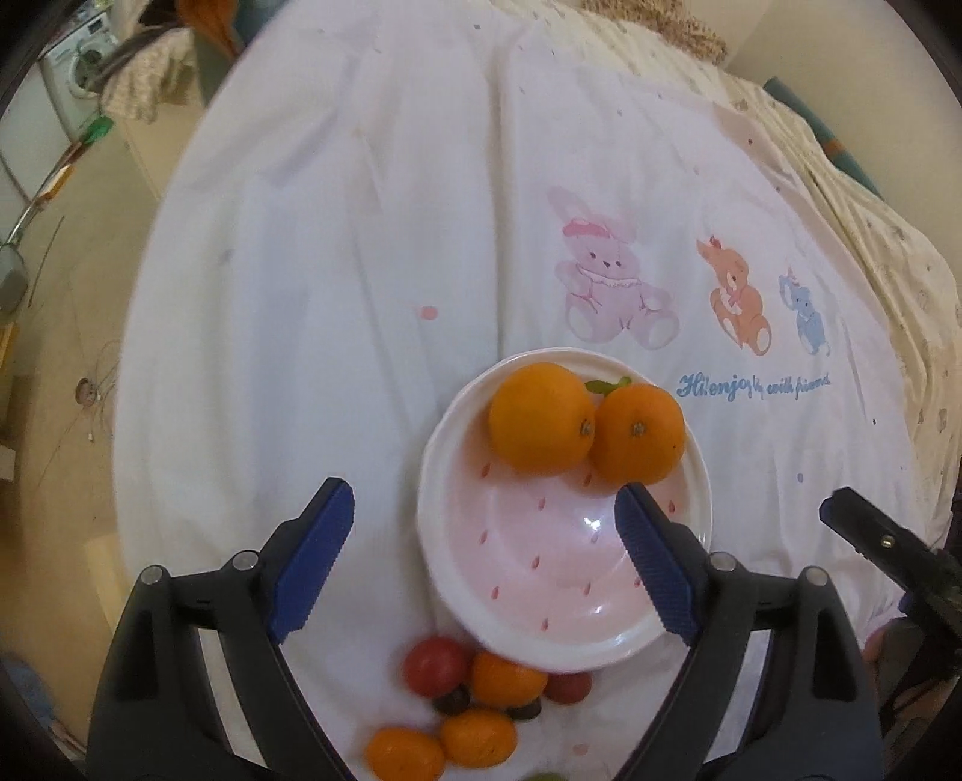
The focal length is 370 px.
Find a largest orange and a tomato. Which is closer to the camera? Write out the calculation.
Largest orange: at (542, 410), depth ≈ 18.2 cm
Tomato: at (436, 668), depth ≈ 14.6 cm
Depths: 14.6 < 18.2
Answer: tomato
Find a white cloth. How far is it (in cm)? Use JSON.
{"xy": [392, 199], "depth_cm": 24.8}
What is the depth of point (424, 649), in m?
0.154
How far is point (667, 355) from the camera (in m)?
0.269
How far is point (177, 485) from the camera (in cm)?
14.2
